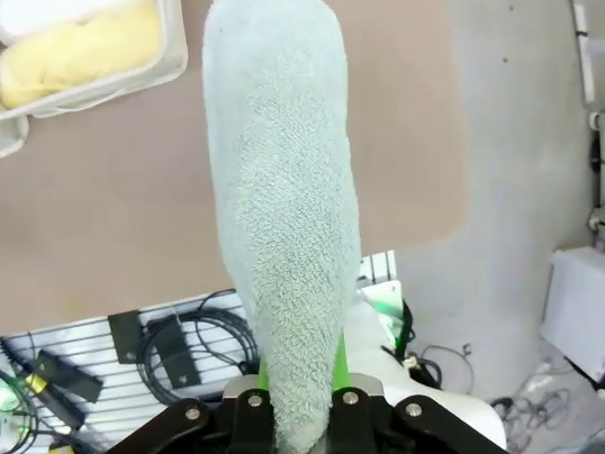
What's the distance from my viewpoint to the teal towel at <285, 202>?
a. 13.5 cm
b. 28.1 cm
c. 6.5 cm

a.

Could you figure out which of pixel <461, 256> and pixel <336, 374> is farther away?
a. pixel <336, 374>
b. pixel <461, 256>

b.

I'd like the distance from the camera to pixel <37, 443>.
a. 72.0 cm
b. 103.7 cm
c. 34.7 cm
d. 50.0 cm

a.

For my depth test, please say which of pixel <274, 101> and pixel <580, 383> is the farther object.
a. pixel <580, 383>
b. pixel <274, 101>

a.

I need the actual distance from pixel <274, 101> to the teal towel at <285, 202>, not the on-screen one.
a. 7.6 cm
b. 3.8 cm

b.

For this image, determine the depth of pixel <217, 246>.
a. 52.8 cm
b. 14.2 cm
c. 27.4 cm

a.

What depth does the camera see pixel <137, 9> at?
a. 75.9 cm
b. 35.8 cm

b.

